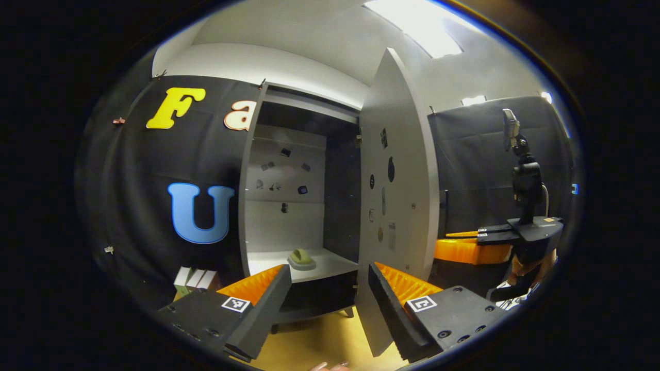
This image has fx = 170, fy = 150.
Q1. Give the depth of the pale shelf @ (330, 265) relative to the camera. Answer in cm. Leave out the unit.
A1. 50.4

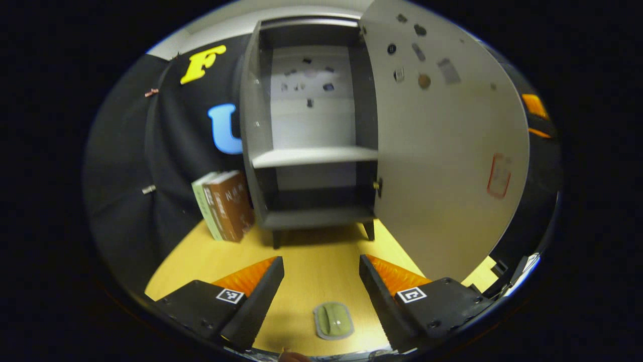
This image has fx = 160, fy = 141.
Q2. Give the depth of pixel (216, 194) relative to the camera. Answer in cm. Leave out the unit.
A2. 44.6

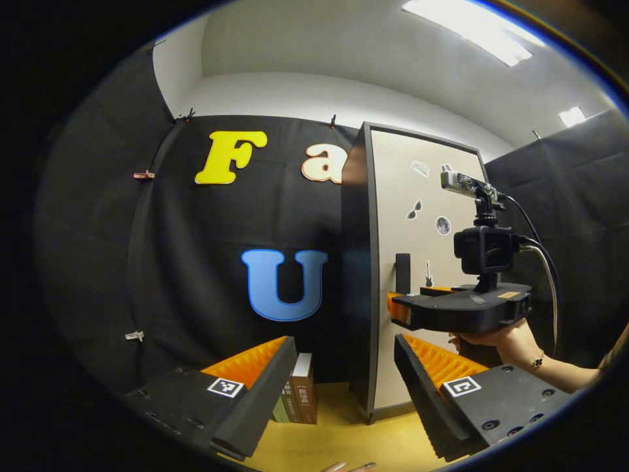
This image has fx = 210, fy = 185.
Q3. Give the depth of the pale door @ (424, 216) relative to the camera. Answer in cm. Leave out the unit.
A3. 41.7

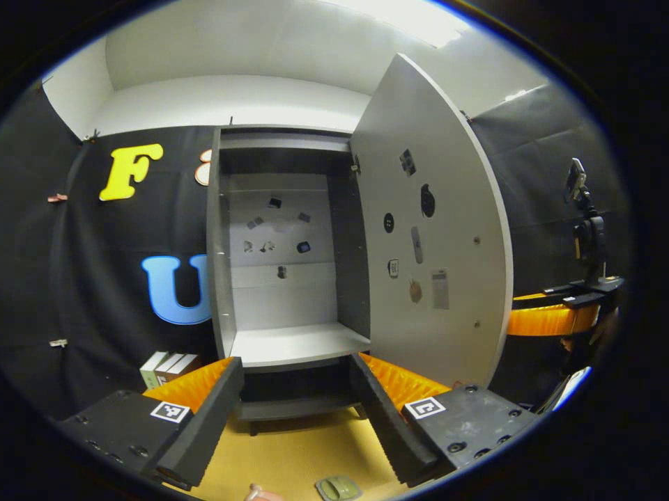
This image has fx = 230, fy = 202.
Q4. Give the depth of pixel (308, 328) relative to the camera. Answer in cm. Leave out the unit.
A4. 68.7

